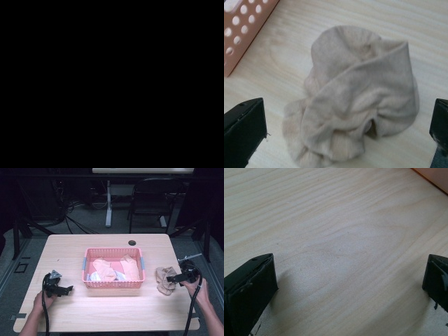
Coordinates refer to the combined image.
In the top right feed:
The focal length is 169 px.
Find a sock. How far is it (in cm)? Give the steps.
Pixel: (354, 96)
Endpoints: (285, 112), (411, 69)
Size in the image = √((411 − 285)² + (112 − 69)²) = 133 px
Real size ≈ 13.7 cm
Depth = focal length × real size / size in the image = 169 × 13.7 / 133 = 17.4 cm
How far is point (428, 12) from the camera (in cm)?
19.8
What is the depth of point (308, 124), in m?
0.164
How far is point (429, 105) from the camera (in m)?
0.172
